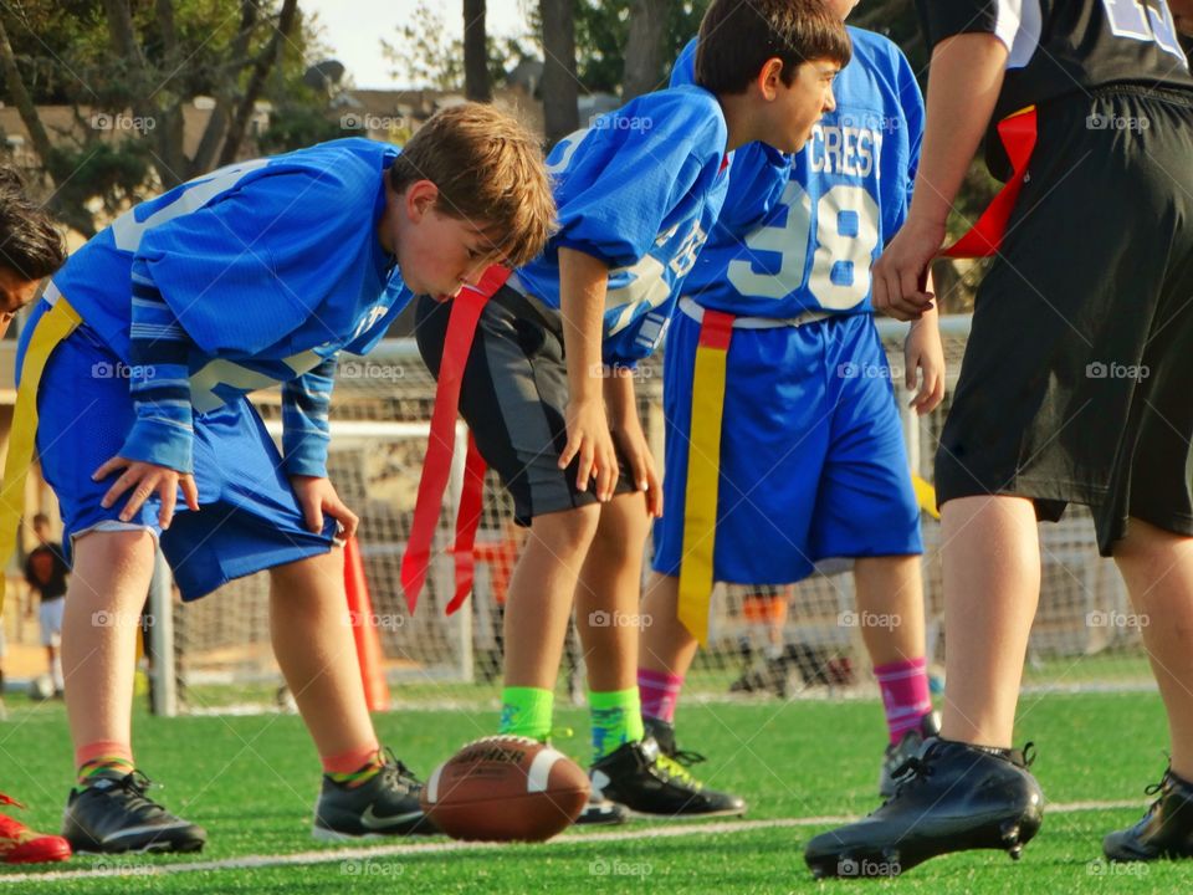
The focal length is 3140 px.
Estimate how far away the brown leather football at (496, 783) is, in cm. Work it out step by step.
Endpoints: (424, 791), (590, 791)
Physical size ≈ 29.9 cm
Size in pixels = 590 - 424 = 166 px
Depth = focal length · physical size / size in pixels = 3140 · 29.9 / 166 = 565.6 cm
